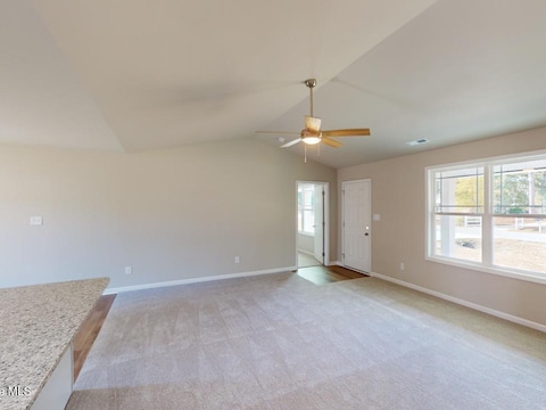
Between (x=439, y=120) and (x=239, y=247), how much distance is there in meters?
4.17

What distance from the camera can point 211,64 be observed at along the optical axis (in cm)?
222

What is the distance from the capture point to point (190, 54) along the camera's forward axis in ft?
6.66

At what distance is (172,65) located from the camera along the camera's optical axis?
2.17 metres

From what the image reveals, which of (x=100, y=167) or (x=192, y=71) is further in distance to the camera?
(x=100, y=167)

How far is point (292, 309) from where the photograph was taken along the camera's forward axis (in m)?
3.88

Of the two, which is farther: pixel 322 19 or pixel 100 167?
pixel 100 167

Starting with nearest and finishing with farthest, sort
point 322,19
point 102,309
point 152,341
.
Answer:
point 322,19 → point 152,341 → point 102,309

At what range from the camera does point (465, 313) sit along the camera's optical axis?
11.3ft

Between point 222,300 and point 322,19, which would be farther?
point 222,300

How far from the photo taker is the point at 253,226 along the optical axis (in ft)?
19.1

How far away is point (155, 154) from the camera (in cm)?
518

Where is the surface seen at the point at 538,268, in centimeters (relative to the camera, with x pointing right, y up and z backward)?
(326, -78, -300)

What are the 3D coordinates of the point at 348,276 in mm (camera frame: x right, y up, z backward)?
(1591, -1467, -5531)

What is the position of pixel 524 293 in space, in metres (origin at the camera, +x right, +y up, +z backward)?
(3.11, -1.09, -3.04)

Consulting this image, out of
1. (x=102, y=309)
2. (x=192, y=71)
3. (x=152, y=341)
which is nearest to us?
(x=192, y=71)

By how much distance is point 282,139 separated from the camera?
5.37m

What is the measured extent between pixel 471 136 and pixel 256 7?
3353 millimetres

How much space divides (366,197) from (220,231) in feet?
10.2

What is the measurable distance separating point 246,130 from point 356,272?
3.71 metres

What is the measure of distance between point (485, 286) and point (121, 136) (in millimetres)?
5314

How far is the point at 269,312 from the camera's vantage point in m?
3.81

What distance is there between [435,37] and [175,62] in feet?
6.25
